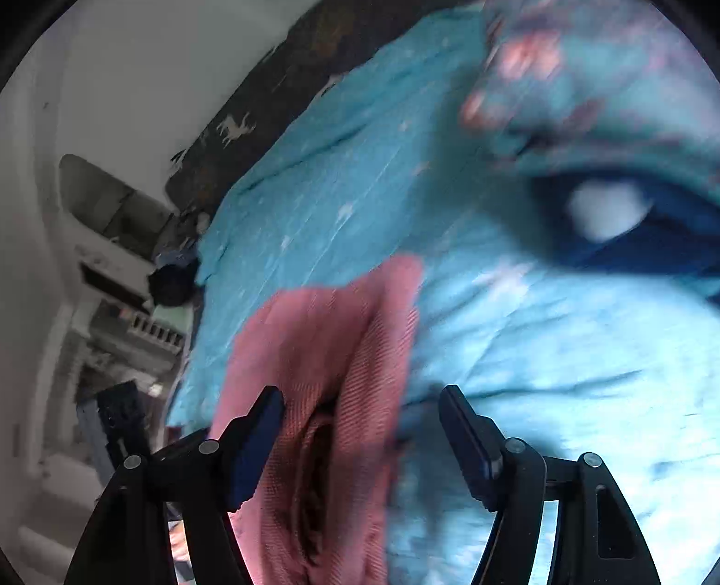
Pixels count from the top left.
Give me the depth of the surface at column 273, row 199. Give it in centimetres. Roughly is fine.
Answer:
About 78 cm.
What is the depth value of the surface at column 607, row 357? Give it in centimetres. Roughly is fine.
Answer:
About 7 cm.
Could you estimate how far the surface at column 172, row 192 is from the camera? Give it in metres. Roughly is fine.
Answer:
About 1.29 m.
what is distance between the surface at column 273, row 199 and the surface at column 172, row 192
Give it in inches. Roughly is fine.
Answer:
About 39 in.
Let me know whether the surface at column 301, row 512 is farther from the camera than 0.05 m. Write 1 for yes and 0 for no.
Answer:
1
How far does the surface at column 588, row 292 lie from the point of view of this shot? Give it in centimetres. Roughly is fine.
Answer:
About 9 cm.
